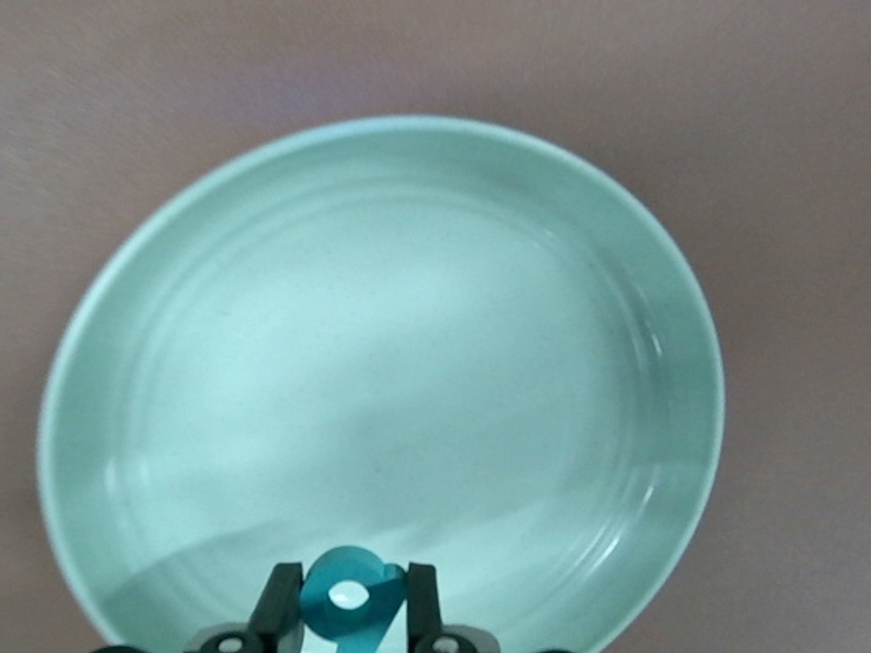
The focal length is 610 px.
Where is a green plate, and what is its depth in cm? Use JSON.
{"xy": [409, 339], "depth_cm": 18.6}
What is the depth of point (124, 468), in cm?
17.6
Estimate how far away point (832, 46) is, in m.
0.183
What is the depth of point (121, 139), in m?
0.158
